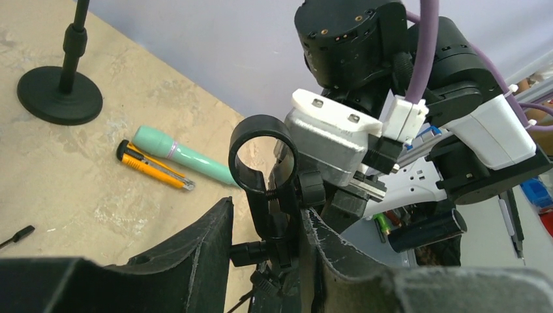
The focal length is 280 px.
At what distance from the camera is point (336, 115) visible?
0.136 meters

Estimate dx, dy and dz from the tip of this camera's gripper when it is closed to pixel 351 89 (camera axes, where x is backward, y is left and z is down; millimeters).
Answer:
(-66, -62, -77)

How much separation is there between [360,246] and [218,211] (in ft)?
2.395

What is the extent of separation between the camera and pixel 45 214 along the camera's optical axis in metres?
0.372

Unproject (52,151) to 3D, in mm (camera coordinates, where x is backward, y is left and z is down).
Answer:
(-413, 341, -11)

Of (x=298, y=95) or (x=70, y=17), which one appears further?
(x=70, y=17)

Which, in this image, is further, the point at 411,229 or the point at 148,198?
the point at 411,229

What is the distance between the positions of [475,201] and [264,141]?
48.0cm

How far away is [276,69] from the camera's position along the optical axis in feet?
2.170

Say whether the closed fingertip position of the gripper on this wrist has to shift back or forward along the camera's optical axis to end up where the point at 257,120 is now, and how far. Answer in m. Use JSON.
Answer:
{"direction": "back", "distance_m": 0.031}

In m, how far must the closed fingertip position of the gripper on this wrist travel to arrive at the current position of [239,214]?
0.445

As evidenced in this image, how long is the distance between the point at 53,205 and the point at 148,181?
13.5 centimetres

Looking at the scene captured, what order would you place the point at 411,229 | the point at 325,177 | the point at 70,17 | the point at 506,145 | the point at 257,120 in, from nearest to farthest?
the point at 257,120, the point at 325,177, the point at 506,145, the point at 70,17, the point at 411,229

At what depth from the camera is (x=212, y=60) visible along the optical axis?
2.180 ft

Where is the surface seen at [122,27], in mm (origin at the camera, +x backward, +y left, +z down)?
(-625, 358, -296)

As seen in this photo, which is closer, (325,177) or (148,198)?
(325,177)

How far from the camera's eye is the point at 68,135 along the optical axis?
43.8 centimetres

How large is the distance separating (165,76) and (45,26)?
215 mm

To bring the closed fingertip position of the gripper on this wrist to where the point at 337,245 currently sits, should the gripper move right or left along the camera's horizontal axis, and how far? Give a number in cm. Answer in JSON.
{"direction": "right", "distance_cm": 2.5}

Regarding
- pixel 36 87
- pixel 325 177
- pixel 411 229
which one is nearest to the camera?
pixel 325 177

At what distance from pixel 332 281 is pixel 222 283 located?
69 mm

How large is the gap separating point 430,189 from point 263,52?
446 millimetres

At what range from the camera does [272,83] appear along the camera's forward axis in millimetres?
690

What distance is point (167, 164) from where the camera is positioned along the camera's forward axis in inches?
20.56

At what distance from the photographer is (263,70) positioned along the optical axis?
26.27 inches

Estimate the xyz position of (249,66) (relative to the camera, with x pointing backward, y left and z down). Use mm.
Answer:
(-665, 75, -219)

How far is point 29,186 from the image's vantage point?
1.235 feet
